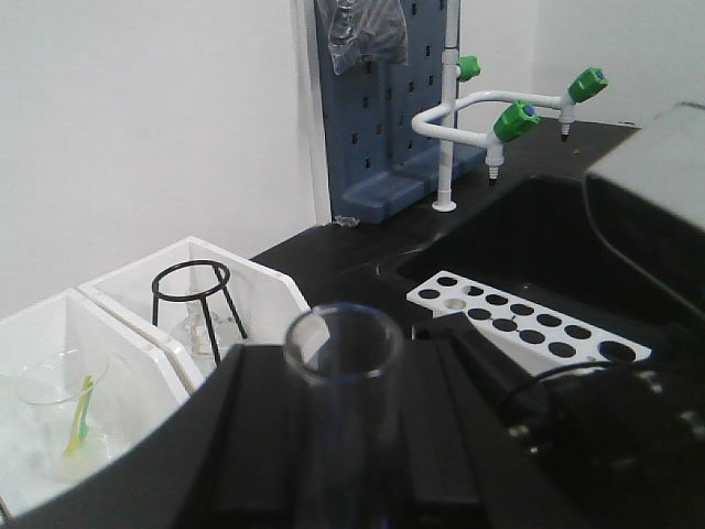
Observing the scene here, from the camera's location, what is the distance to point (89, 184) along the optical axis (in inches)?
25.85

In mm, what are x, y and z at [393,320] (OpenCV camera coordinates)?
(63, 102, 713)

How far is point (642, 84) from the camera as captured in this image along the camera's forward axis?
1339 mm

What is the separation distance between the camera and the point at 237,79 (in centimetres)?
77.7

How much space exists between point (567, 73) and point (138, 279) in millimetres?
1238

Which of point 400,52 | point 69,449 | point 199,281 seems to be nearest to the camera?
point 69,449

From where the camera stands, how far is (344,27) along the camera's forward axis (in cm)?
79.7

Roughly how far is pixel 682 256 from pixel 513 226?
0.99m

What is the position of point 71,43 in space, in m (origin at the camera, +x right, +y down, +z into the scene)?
(-0.304, -0.220, 0.600)

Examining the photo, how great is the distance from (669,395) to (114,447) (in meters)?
0.52

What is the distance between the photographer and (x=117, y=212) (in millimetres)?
693

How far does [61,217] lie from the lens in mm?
641

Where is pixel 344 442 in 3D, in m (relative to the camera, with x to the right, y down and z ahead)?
(0.000, 0.031, 0.084)

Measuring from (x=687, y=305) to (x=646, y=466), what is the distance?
2.00 inches

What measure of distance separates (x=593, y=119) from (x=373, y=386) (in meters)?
1.54

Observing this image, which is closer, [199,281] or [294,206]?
[199,281]

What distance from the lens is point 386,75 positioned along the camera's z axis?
97.4 centimetres

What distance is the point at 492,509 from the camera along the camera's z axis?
0.229 ft

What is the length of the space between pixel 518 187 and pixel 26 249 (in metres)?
0.85

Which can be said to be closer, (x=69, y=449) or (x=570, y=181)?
(x=69, y=449)

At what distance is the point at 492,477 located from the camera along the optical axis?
77 millimetres

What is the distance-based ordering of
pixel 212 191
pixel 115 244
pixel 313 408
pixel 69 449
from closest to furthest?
pixel 313 408 < pixel 69 449 < pixel 115 244 < pixel 212 191

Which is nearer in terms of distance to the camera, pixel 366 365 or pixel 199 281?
pixel 366 365
